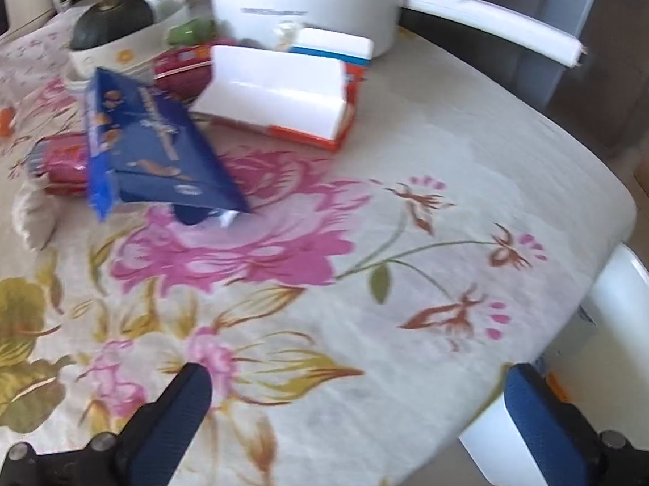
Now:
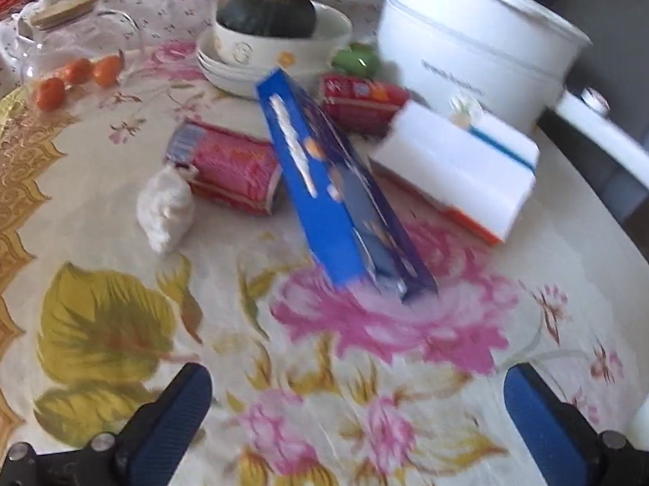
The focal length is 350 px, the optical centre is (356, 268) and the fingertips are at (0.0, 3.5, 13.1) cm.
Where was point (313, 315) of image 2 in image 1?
[143, 265]
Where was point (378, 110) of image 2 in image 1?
[204, 67]
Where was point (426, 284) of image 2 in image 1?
[239, 207]
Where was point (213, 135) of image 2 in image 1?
[55, 142]
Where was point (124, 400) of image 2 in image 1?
[17, 377]
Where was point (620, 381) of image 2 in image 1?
[542, 266]
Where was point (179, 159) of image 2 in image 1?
[37, 171]
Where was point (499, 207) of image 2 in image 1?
[324, 110]
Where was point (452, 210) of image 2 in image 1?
[274, 129]
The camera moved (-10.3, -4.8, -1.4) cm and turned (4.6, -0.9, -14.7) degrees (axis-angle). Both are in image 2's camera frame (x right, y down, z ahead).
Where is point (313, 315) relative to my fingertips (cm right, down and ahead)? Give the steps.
Match in image 1: (143, 265)
Lens distortion: too large to triangulate
Estimated depth ~ 20.7 cm
Right of the camera = (x - centre x) * depth / focal length = (313 - 356) * 20.7 / 350 = -2.5 cm
Down from the camera = (y - centre y) * depth / focal length = (315 - 268) * 20.7 / 350 = 2.8 cm
Offset = (right, down, depth) - fingertips = (-2.5, 2.8, 20.7) - (0.0, 3.5, 13.1) = (-2.5, -0.7, 7.6) cm
If I closed now, would that point be between the fingertips? no
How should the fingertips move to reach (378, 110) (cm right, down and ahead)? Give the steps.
Match in image 1: (204, 67)
Lens distortion: too large to triangulate
Estimated depth ~ 28.8 cm
Right of the camera ~ 1.9 cm
Down from the camera ~ -14.1 cm
Offset = (right, down, depth) - fingertips = (1.9, -14.1, 28.8) - (0.0, 3.5, 13.1) = (1.9, -17.6, 15.7) cm
If I closed now, would that point be between the fingertips? no
